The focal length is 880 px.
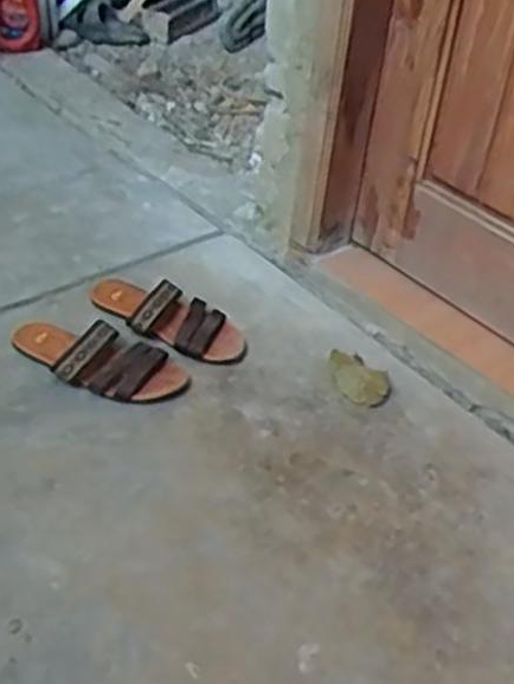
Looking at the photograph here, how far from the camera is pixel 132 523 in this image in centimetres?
99.0

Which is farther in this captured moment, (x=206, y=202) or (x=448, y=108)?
(x=206, y=202)

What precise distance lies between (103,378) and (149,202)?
1.640 feet

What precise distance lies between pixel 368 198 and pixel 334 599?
0.660 metres

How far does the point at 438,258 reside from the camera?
130.3cm

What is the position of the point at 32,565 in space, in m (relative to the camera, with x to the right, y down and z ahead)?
(-0.240, 0.239, 0.930)

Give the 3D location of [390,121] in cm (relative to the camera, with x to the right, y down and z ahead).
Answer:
(19.1, -31.6, 127.3)

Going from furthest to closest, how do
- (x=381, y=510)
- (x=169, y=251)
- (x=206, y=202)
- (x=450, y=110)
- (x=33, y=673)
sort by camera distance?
(x=206, y=202), (x=169, y=251), (x=450, y=110), (x=381, y=510), (x=33, y=673)

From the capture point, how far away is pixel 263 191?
1433mm

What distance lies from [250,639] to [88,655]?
6.46 inches

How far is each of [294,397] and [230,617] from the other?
364 millimetres

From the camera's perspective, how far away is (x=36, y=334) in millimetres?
1185

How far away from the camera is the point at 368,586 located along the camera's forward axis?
96.4 centimetres

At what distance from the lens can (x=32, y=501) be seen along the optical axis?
101.2 cm

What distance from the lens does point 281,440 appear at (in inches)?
44.13

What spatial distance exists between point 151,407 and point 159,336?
13.2 cm

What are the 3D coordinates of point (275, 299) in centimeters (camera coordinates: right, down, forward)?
(2.9, -6.4, 136.4)

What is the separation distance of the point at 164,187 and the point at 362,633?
95.0 cm

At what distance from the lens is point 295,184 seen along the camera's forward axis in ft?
4.471

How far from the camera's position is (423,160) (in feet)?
4.146

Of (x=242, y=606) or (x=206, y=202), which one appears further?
(x=206, y=202)

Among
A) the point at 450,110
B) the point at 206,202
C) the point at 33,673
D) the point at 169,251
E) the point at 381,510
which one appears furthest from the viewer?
the point at 206,202

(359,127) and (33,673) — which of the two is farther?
(359,127)
